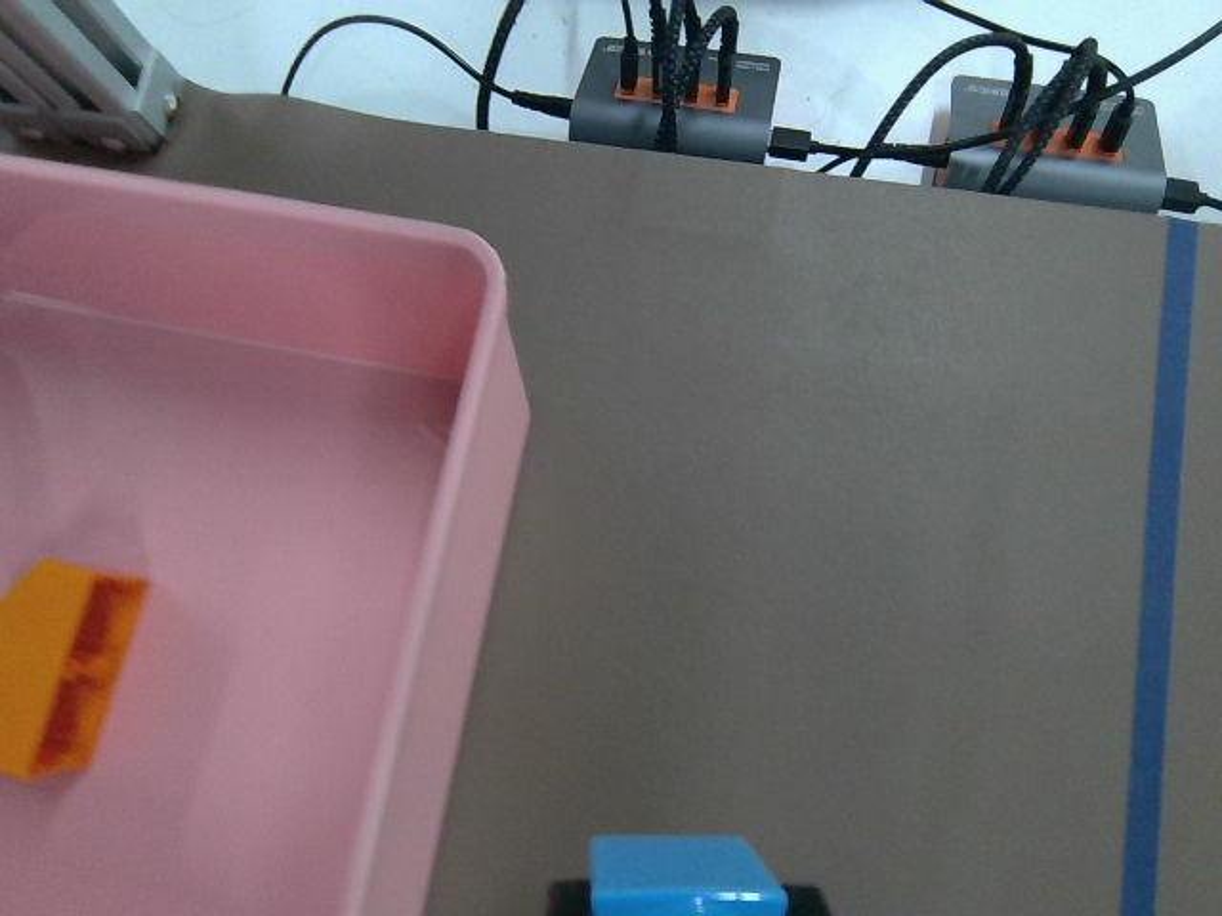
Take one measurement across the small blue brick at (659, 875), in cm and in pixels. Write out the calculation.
Real size ≈ 3.0 cm
Edges: (590, 875), (772, 875)
Apparent size = 772 - 590 = 182 px
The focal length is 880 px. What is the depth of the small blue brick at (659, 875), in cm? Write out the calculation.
Depth = focal length · real size / apparent size = 880 · 3.0 / 182 = 14.5 cm
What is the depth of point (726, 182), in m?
0.324
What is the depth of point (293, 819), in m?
0.283
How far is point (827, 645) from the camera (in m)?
0.285
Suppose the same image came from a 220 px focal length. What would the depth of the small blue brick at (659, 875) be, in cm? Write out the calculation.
Depth = focal length · real size / apparent size = 220 · 3.0 / 182 = 3.6 cm
